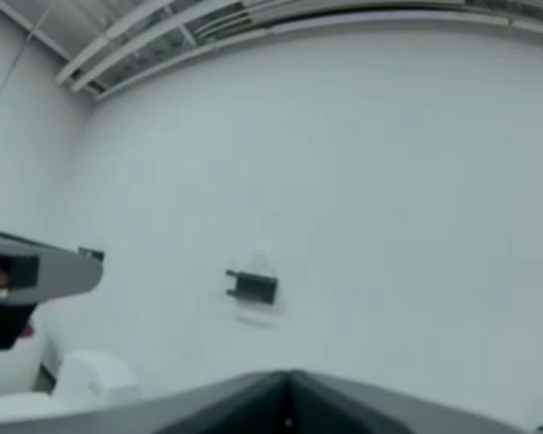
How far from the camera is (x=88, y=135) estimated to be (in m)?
2.12

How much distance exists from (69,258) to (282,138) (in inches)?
41.77

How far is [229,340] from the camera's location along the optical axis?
85.9 centimetres

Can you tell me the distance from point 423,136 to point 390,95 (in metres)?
0.27

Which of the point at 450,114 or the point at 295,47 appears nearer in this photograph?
the point at 450,114

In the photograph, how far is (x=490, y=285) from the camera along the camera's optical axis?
0.58 metres

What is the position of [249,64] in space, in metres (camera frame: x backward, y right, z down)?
(-1.416, -0.146, -0.951)

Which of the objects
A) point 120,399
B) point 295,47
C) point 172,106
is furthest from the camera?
point 172,106

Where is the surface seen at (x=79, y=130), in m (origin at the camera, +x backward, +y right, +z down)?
(-2.243, -2.079, -0.996)

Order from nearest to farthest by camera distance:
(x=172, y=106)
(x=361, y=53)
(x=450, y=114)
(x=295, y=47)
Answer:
1. (x=450, y=114)
2. (x=361, y=53)
3. (x=295, y=47)
4. (x=172, y=106)

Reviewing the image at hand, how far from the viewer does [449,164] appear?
77.4 centimetres

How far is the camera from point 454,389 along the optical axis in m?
0.52

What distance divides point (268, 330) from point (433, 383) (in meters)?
0.59

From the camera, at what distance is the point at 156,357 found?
96.2cm

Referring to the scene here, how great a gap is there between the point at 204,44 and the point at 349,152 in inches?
59.21

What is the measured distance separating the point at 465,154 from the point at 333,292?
72.7 cm

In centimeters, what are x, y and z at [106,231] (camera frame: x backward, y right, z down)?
(-141.7, -107.3, 6.7)

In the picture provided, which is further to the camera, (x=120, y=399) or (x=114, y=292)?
(x=114, y=292)

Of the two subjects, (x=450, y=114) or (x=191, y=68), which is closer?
(x=450, y=114)

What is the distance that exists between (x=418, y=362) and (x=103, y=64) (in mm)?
2925

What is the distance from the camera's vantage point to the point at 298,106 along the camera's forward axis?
1130mm

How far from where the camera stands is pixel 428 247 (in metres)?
0.71

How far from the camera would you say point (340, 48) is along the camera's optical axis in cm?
119.0
